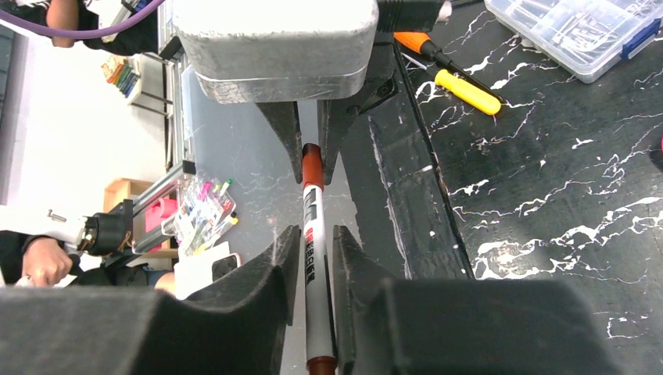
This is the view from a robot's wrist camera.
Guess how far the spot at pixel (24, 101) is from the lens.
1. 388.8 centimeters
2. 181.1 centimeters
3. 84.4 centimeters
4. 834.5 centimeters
2. 181.1 centimeters
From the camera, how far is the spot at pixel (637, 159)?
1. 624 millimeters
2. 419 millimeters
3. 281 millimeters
3. 281 millimeters
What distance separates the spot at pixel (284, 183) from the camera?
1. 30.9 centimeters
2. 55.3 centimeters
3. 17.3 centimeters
2. 55.3 centimeters
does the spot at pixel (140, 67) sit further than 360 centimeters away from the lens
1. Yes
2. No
2. No
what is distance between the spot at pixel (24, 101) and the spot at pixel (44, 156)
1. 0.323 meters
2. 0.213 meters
1. 0.323 meters
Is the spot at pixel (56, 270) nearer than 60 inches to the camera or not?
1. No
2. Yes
2. Yes
